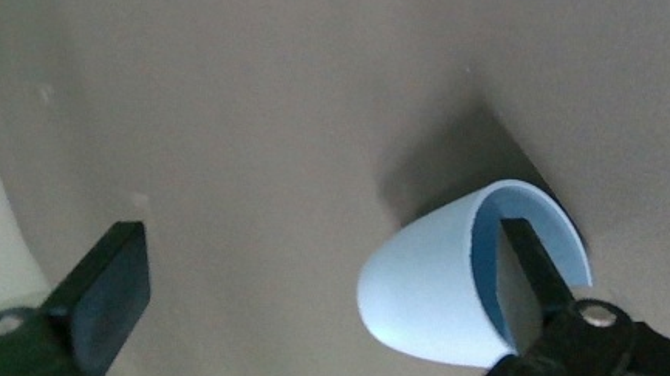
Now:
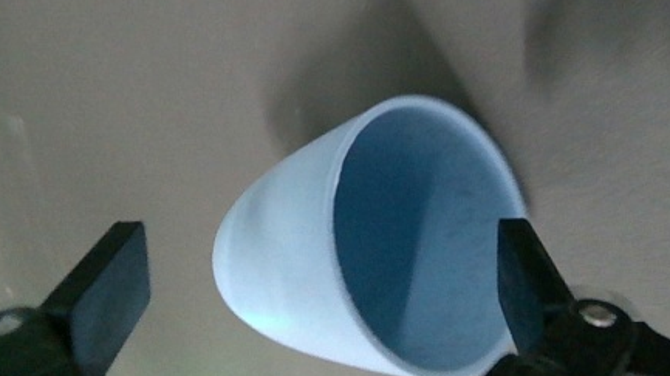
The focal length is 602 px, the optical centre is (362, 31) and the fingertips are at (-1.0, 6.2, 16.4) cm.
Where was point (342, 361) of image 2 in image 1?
[479, 367]
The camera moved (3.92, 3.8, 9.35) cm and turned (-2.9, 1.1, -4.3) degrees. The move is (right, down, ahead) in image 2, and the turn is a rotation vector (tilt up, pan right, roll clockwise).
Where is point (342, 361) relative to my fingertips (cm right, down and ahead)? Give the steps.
In image 1: (479, 367)
Lens distortion: small
Corrected for the turn = (479, 367) rotated by (2.9, -1.1, 4.3) degrees = (441, 334)
Shift in x = 441 - 342 = 99 px
Pixels from centre = 441 - 362 = 79 px
Depth = (focal length × move right - pixels from centre × move ahead) / shift = (602 × 3.92 - 79 × 9.35) / 99 = (2359.84 - 738.65) / 99 = 1621.19 / 99 = 16.4 cm
Right of the camera = (x - centre x) × depth / focal length = (342 - 362) × 16.4 / 602 = -0.5 cm
Down from the camera = (y - centre y) × depth / focal length = (361 - 31) × 16.4 / 602 = 9.0 cm
From the fingertips = (right, down, depth) - fingertips = (-0.5, 9.0, 16.4) - (-1.0, 6.2, 16.4) = (0.5, 2.8, 0.0) cm
Would closing now pinch that exact spot? no
